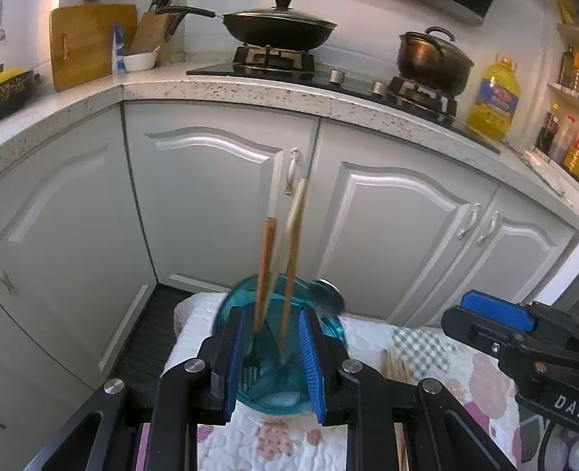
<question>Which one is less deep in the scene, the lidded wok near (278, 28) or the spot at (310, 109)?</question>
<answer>spot at (310, 109)</answer>
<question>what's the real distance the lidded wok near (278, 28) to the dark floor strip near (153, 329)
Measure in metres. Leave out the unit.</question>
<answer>0.989</answer>
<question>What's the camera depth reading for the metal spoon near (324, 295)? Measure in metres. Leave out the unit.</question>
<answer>0.230</answer>
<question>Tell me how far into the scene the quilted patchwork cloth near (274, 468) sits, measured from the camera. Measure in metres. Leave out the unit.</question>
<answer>0.213</answer>
